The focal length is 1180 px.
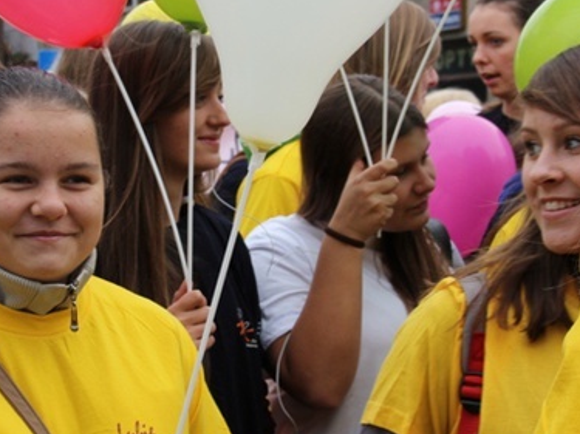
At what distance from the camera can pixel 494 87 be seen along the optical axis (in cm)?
473

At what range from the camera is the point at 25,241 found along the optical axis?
2.09 meters

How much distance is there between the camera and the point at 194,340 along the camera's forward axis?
8.13 ft

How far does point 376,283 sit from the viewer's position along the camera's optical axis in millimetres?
3187

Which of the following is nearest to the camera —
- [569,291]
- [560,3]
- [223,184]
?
[569,291]

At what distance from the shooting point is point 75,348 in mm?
2114

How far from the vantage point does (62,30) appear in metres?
2.70

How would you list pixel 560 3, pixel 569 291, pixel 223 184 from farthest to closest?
pixel 223 184, pixel 560 3, pixel 569 291

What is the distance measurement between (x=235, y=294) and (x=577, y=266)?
101cm

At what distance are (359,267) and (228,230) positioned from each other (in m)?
0.39

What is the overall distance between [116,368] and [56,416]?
0.15 metres

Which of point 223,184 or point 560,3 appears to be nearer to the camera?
point 560,3

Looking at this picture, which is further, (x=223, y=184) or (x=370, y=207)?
(x=223, y=184)

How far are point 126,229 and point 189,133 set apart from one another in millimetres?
298

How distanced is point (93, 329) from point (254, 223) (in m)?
1.78

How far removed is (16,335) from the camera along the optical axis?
207cm

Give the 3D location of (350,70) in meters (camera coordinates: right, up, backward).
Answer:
(0.20, 0.50, -4.07)

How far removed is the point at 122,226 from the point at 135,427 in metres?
0.77

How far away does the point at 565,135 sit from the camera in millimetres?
2162

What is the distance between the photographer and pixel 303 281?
313 cm

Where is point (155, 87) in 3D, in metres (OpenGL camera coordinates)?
(-0.33, 0.32, -2.91)

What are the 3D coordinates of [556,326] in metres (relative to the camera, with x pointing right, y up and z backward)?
(0.44, -0.18, -1.99)

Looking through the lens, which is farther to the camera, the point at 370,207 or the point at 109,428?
the point at 370,207
